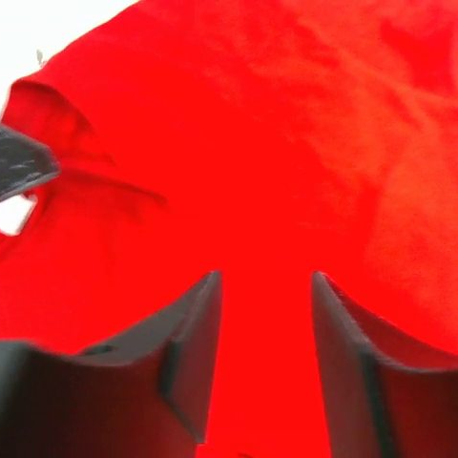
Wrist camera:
How far from the tips of my gripper is the red cloth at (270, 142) in inches? Number only.
4.5
